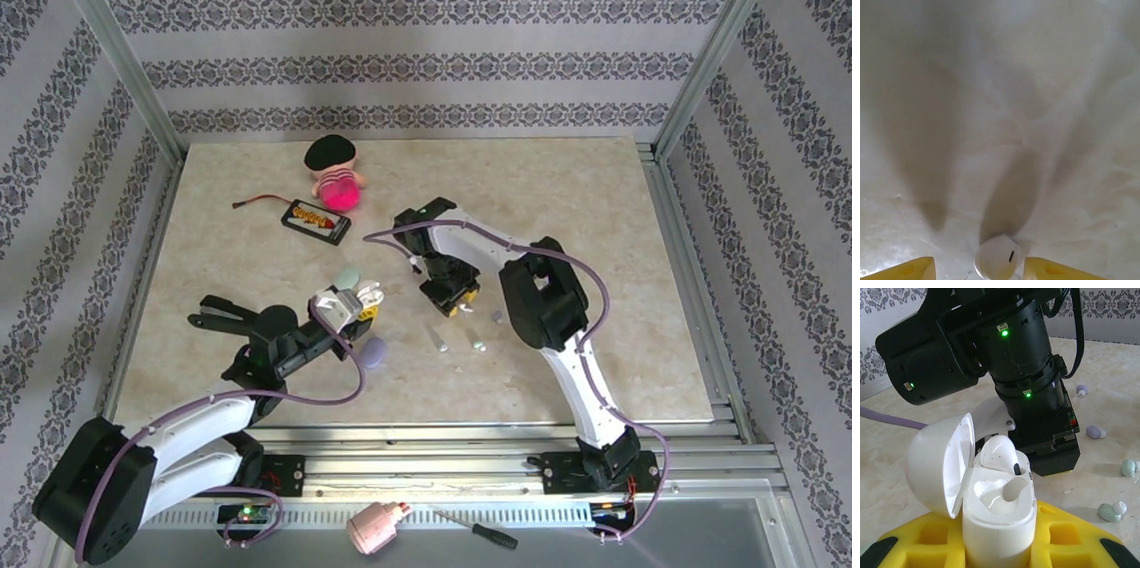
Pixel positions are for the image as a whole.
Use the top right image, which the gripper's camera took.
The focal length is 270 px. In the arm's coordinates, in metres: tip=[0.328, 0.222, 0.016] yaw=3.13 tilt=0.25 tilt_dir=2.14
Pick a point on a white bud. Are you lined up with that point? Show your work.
White bud: at (997, 259)
Where the gripper would land: (980, 270)
Error right in the image ≈ 0.006 m
Error up in the image ≈ 0.004 m
Image right, in the arm's axes = (cos(yaw), sin(yaw)) = (cos(3.13), sin(3.13)) = (-1.000, 0.012)
Image up, in the arm's axes = (-sin(yaw), cos(yaw)) = (-0.012, -1.000)
Move = error right * image right + error up * image up = 0.006 * (-1.000, 0.012) + 0.004 * (-0.012, -1.000) = (-0.006, -0.004) m
New position = tip + move = (0.328, 0.222) + (-0.006, -0.004) = (0.322, 0.218) m
Distance to move = sqrt((-0.006)^2 + (-0.004)^2) = 0.007 m
Lined up (within 0.02 m)? 0.007 < 0.02, so yes
